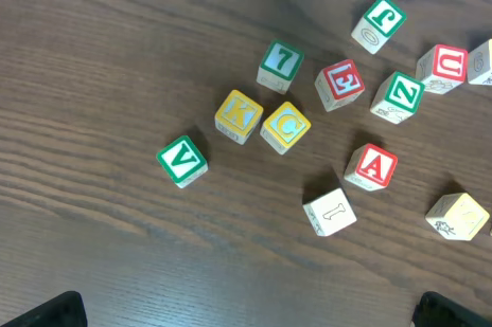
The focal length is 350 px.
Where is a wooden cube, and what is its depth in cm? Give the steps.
Location: (458, 217)
Endpoints: (441, 233), (473, 200)
Span in the image = √((473 - 441)² + (233 - 200)²) = 46 px
Real span ≈ 3.9 cm
Distance from the camera = focal length × real span / span in the image = 350 × 3.9 / 46 = 29.7 cm
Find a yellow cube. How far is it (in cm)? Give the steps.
Location: (285, 126)
Endpoints: (269, 143), (300, 112)
Span in the image = √((300 - 269)² + (143 - 112)²) = 44 px
Real span ≈ 3.7 cm
Distance from the camera = focal length × real span / span in the image = 350 × 3.7 / 44 = 29.4 cm
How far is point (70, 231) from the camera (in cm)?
29.2
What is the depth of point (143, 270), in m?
0.292
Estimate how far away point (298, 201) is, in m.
0.308
